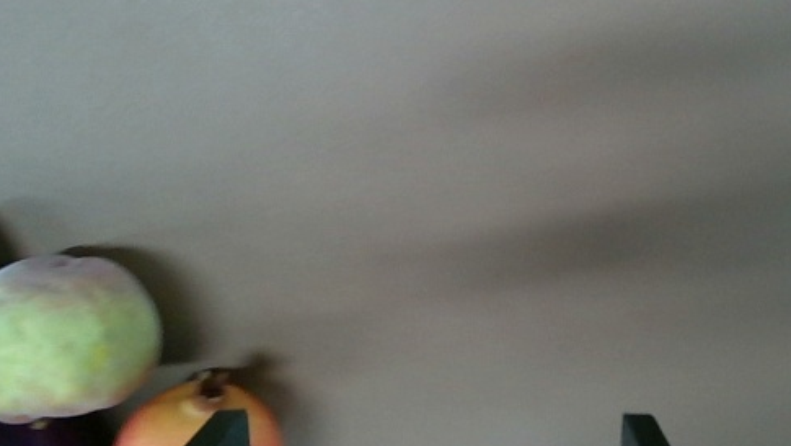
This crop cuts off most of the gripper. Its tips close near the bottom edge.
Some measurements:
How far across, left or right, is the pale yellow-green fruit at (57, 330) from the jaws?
Probably 6.4 inches left.
